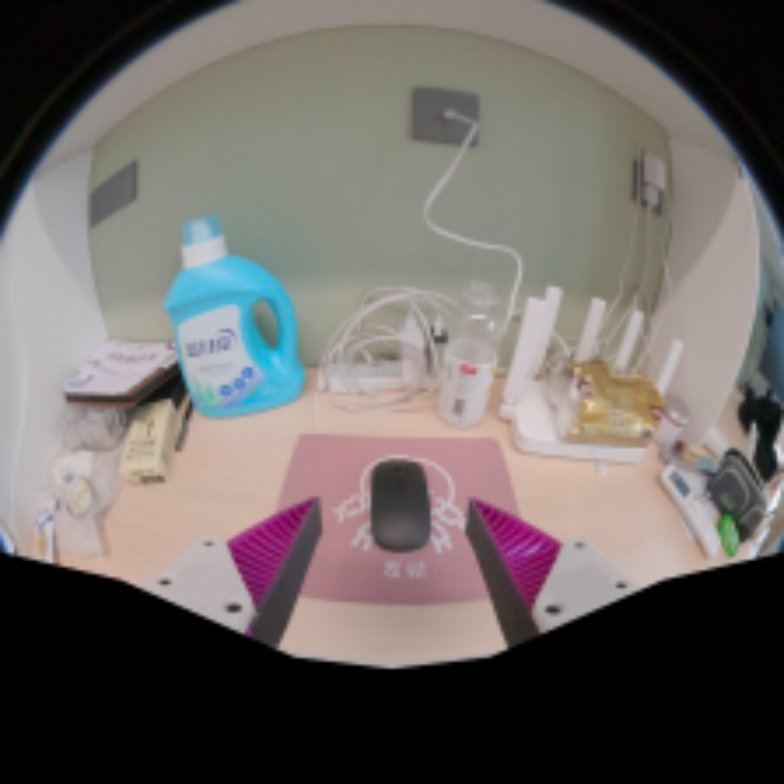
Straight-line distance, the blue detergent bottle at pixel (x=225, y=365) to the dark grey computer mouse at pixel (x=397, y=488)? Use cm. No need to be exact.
26 centimetres

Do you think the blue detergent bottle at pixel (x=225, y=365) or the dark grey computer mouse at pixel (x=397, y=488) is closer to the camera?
the dark grey computer mouse

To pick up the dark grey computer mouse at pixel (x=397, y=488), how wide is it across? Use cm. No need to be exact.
5 centimetres

